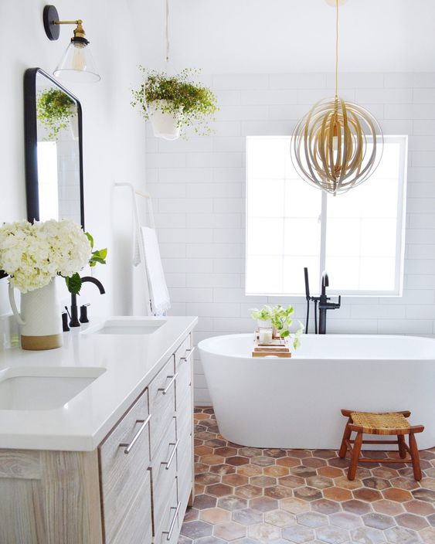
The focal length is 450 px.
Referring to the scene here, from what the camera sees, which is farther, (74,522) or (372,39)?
(372,39)

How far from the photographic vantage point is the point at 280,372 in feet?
9.55

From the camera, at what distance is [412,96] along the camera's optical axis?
3.60m

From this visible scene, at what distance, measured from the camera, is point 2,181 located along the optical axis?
1.58 metres

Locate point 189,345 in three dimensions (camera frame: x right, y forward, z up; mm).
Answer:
(-136, 2217, -356)

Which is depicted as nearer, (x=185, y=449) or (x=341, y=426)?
(x=185, y=449)

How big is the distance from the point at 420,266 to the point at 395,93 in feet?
4.58

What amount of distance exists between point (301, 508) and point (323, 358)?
0.89 m

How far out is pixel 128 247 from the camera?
3.12 metres

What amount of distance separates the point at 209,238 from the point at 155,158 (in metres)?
0.79

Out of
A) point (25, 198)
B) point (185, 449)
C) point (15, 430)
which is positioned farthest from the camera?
point (185, 449)

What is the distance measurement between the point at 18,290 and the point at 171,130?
1.62 m

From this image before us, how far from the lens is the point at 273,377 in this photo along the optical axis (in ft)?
9.59

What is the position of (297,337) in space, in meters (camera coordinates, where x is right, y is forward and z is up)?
(0.57, 3.21, -0.46)

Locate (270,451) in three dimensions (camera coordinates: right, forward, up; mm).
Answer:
(346, 2996, -1183)

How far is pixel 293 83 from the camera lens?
3639 millimetres

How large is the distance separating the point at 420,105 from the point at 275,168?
1.23 metres

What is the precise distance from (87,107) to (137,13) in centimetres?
129

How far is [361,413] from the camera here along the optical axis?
2.88m

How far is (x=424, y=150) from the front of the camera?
362cm

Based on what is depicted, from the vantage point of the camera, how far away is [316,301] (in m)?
3.57

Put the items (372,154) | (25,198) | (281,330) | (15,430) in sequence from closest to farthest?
(15,430), (25,198), (372,154), (281,330)

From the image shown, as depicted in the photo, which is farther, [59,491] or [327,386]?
[327,386]
